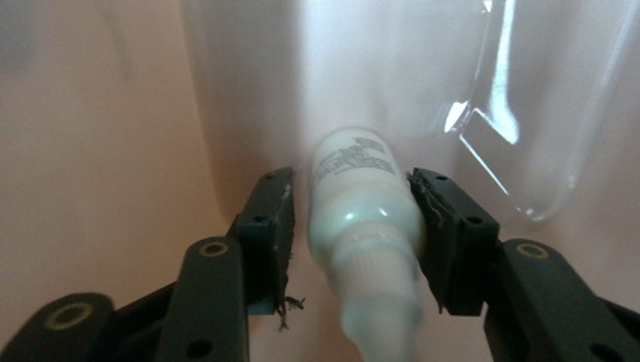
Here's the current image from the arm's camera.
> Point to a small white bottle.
column 363, row 204
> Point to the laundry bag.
I can't find the laundry bag in this picture.
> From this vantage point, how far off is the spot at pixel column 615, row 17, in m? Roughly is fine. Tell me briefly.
In camera coordinates, the spot at pixel column 615, row 17 has a depth of 0.10 meters.
